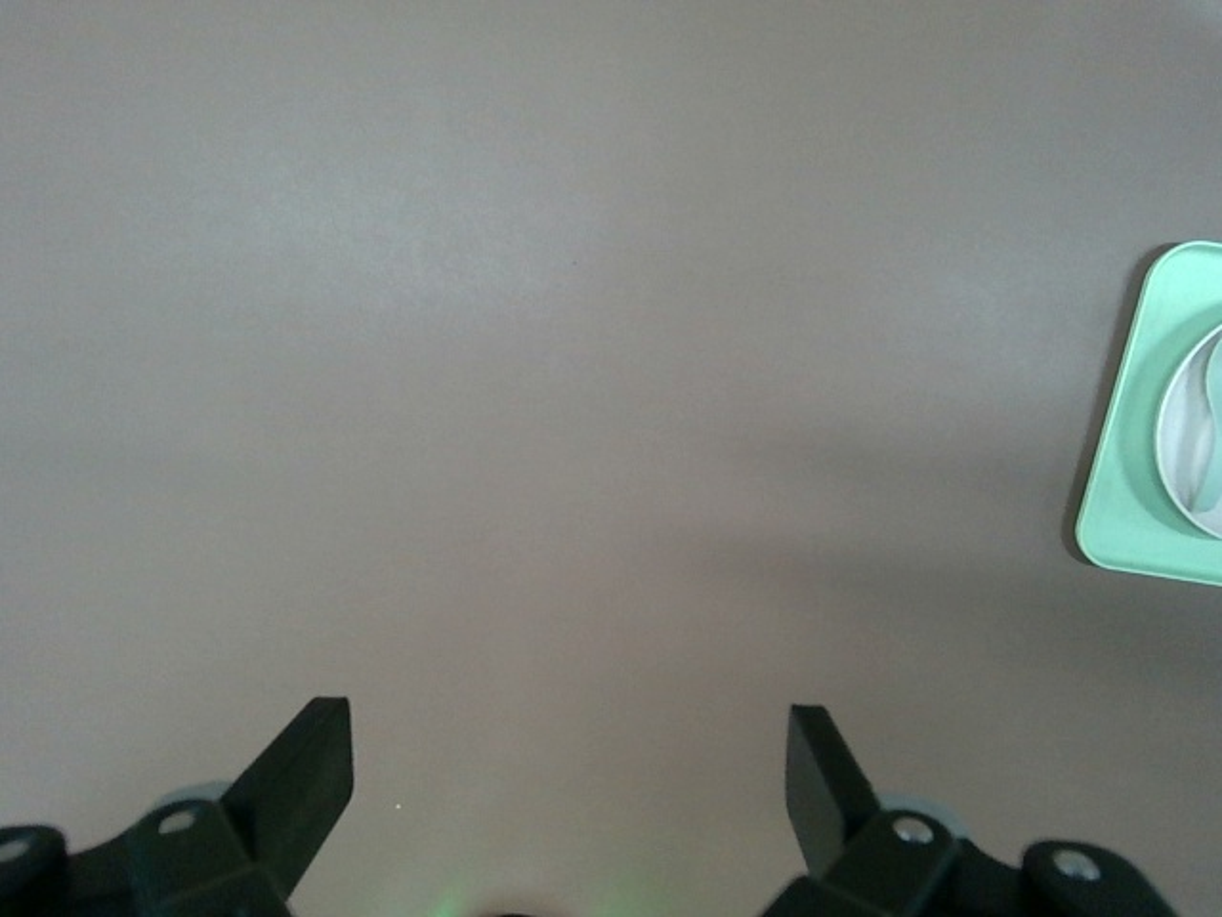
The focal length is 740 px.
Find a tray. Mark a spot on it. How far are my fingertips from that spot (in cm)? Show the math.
Where the fingertips would meet: at (570, 746), depth ≈ 16.4 cm
Tray: at (1131, 526), depth ≈ 60.8 cm
Ahead = object depth − fingertip depth = 60.8 − 16.4 = 44.4 cm
Right of the fingertips ≈ 43.7 cm
Down from the fingertips ≈ -1.3 cm
Distance = √(ahead² + right² + down²) = √(44.4² + 43.7² + (-1.3)²) = 62.3 cm
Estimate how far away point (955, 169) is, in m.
0.57
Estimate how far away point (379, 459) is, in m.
0.62
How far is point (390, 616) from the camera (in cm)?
64.4
